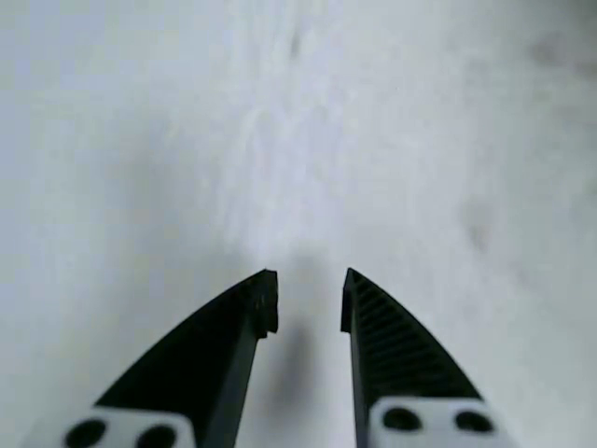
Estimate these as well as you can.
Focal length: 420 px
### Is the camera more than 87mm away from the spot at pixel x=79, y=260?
Yes.

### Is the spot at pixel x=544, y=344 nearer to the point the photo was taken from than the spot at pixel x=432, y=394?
No.

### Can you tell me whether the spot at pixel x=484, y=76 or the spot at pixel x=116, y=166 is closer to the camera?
spot at pixel x=484, y=76

